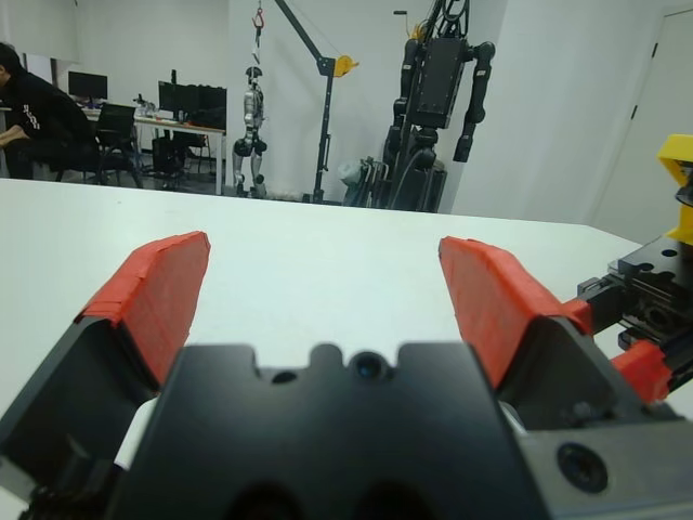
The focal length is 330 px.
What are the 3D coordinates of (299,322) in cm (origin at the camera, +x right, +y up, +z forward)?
(-2.2, -4.2, 27.7)

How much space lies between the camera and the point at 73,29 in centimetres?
367.7

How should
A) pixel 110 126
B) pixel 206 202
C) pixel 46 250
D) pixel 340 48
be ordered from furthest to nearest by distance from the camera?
pixel 340 48 → pixel 110 126 → pixel 206 202 → pixel 46 250

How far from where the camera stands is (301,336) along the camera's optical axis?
0.258m

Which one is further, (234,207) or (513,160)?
(513,160)

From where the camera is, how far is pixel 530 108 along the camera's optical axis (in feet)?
10.088

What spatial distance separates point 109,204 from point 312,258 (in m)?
0.399

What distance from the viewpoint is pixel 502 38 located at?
2853 mm

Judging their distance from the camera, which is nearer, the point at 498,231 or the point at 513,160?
the point at 498,231

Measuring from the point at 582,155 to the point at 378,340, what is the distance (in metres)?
4.072

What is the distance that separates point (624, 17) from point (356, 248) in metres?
4.134

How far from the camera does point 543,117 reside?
309.9cm

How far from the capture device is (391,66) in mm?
3777

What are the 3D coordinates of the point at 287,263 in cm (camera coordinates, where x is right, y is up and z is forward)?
(-4.7, 1.1, 40.0)

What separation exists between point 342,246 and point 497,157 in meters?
3.392

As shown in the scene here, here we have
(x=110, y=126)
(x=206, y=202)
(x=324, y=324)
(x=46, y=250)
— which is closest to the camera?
(x=324, y=324)

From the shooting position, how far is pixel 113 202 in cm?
57.9

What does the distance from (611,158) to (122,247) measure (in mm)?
4367

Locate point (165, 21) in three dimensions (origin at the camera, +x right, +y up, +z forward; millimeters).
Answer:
(-1891, 2957, 3780)

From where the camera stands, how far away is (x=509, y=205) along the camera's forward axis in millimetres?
3450

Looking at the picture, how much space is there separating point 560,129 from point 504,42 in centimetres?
99.1

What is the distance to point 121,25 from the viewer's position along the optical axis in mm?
3766

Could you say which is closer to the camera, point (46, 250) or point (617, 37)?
point (46, 250)
